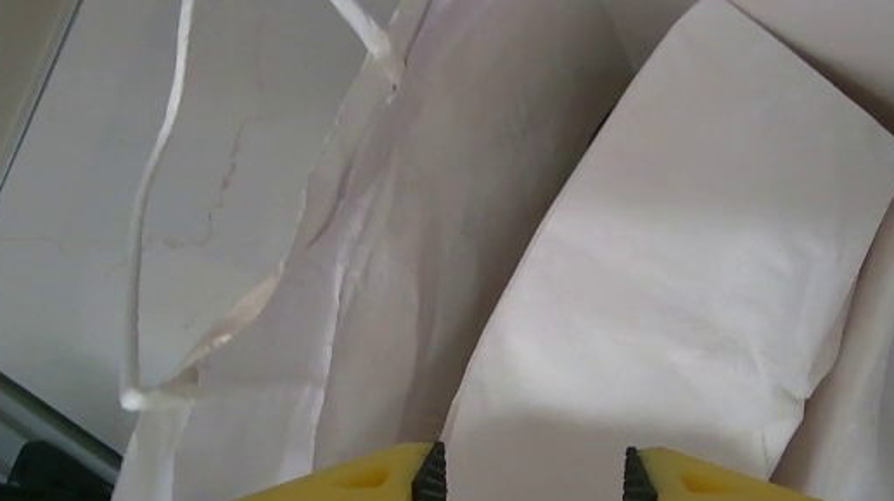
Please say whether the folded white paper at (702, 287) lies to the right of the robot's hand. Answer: Yes.
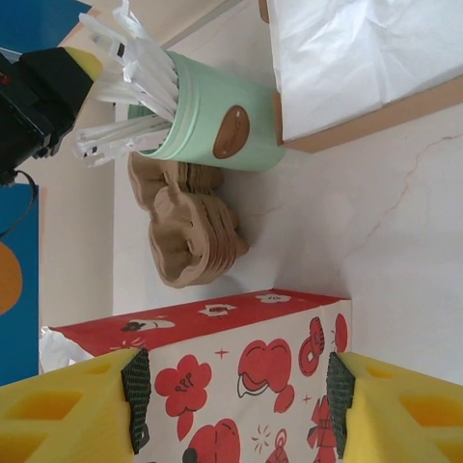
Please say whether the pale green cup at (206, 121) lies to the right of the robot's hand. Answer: No.
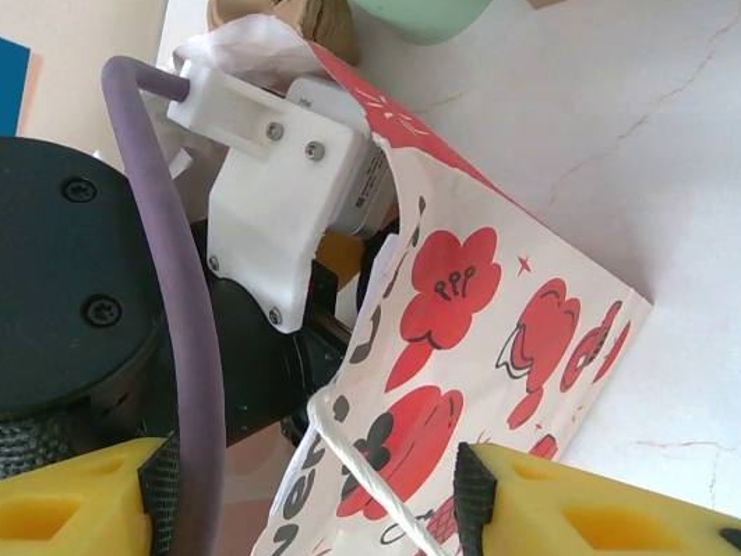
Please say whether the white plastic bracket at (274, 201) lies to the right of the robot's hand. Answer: No.
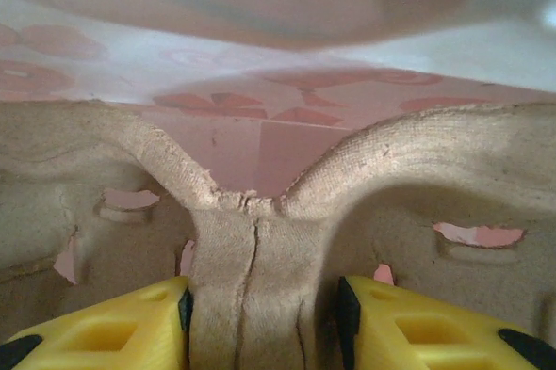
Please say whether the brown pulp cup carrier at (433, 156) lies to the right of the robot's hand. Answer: Yes.
